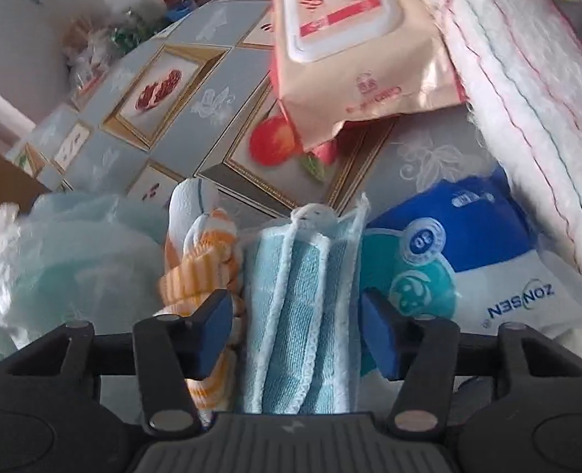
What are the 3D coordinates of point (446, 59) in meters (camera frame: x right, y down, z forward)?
(0.088, -0.099, 0.208)

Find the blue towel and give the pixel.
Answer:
(299, 308)

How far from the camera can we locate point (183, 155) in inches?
13.89

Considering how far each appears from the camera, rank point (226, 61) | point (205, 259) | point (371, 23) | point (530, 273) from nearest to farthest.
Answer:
point (530, 273) → point (205, 259) → point (371, 23) → point (226, 61)

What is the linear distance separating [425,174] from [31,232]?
24.2cm

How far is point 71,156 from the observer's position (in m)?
0.461

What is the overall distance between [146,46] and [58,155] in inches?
7.55

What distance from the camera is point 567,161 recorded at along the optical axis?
0.140m

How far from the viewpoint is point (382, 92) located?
0.234 metres

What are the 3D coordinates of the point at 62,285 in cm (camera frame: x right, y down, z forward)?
(-12.6, 2.9, 20.4)

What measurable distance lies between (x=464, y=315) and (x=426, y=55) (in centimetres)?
15.5

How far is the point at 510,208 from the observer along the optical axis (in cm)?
15.6

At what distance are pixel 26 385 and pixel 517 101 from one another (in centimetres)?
20.0

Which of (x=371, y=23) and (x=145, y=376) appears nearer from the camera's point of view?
(x=145, y=376)

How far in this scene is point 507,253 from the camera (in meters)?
0.143

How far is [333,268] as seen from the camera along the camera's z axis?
0.138 meters

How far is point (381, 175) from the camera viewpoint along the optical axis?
24.7 centimetres

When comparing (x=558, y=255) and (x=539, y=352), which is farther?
(x=558, y=255)
